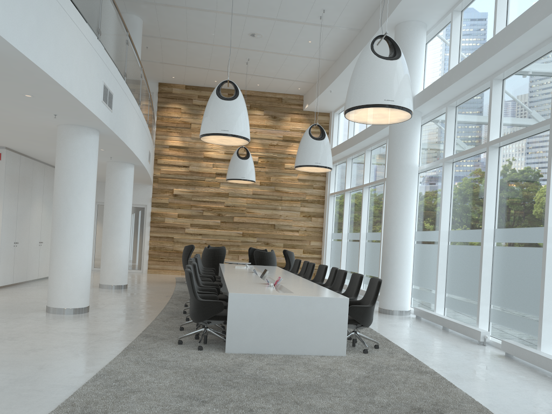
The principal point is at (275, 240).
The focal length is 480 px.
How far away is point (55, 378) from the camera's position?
14.6 feet

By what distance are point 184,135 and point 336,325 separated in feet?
41.1

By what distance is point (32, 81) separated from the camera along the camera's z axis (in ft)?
18.4

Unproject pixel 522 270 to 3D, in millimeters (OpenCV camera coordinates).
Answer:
(3553, 443, 6887)

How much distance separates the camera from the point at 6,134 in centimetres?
897

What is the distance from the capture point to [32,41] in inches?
193

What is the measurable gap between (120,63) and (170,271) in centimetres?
928

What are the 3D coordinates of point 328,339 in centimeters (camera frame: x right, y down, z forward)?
(65, 124, 594)

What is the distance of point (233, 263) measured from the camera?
14169mm

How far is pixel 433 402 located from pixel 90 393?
9.91 feet

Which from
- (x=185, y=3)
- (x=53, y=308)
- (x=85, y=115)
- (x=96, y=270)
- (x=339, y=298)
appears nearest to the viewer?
(x=339, y=298)

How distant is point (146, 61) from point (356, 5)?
23.4 ft

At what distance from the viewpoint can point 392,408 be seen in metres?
4.13

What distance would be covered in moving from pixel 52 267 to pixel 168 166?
944 cm

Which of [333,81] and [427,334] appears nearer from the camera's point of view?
[427,334]

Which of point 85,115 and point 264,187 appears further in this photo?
point 264,187

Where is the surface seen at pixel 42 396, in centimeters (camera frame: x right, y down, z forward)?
(-193, 129, 396)

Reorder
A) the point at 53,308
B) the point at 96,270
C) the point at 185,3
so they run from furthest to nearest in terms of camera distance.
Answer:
1. the point at 96,270
2. the point at 185,3
3. the point at 53,308

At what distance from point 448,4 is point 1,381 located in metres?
9.58

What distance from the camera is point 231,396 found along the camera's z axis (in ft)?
13.7

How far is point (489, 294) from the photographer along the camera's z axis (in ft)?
25.3

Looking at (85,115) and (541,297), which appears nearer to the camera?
(541,297)

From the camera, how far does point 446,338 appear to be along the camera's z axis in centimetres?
763
